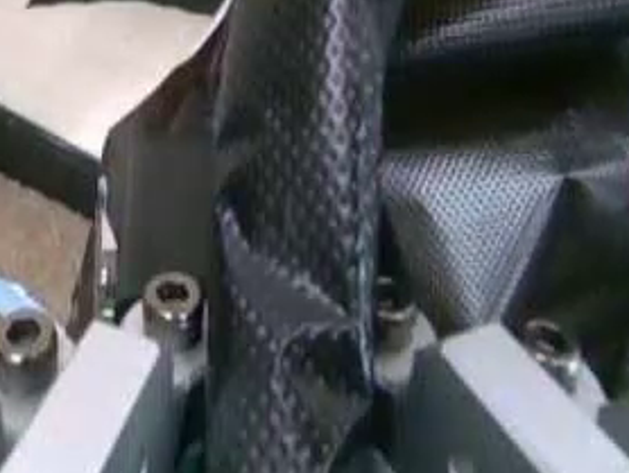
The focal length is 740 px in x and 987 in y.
> does point [265, 433] sit closer to the lens than point [41, 96] does
[A] Yes [B] No
[A] Yes
> Tell which is farther away: point [293, 406] or point [73, 80].
[A] point [73, 80] [B] point [293, 406]
[A] point [73, 80]
> Checking: how far is point [548, 37] from my camera right now?
[A] 1.466 m [B] 0.679 m [C] 0.315 m [D] 0.146 m
[D] 0.146 m
> Is the camera closer to point [503, 388] than to point [93, 114]?
[A] Yes [B] No
[A] Yes
